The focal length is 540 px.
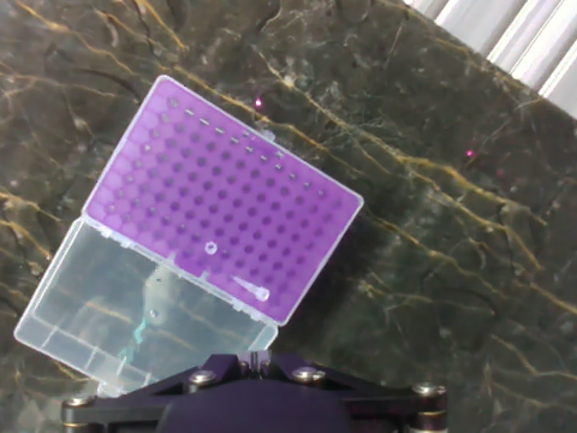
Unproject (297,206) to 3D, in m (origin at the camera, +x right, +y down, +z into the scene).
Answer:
(0.005, -0.005, 0.283)

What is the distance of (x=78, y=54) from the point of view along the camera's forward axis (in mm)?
297

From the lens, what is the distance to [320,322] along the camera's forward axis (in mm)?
346

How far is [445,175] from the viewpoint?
0.34m

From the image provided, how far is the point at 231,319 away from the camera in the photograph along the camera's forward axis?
33.5 cm

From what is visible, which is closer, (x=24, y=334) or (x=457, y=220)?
(x=24, y=334)

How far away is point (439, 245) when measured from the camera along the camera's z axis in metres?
0.34

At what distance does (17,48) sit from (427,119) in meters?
0.24

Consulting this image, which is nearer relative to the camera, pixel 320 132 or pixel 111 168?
pixel 111 168

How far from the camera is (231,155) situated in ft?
0.90

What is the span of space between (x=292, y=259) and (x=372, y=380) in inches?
4.76

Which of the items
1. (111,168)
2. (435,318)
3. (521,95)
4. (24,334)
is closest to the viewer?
(111,168)

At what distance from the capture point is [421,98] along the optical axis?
32.5cm

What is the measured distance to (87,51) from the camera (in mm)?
297

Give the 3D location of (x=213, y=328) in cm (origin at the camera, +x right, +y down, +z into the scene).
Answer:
(-4.7, 7.0, 33.6)

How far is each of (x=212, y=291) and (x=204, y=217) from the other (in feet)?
0.14

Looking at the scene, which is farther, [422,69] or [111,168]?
[422,69]

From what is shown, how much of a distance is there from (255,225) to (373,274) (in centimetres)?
9.9

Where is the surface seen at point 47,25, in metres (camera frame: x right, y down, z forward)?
(-0.132, -0.104, 0.292)

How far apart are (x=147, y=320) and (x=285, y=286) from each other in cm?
9.7

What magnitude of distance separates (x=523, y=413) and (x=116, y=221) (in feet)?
0.97

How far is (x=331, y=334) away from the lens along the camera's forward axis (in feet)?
1.15

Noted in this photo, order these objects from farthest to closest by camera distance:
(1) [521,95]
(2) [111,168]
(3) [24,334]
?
(1) [521,95] → (3) [24,334] → (2) [111,168]
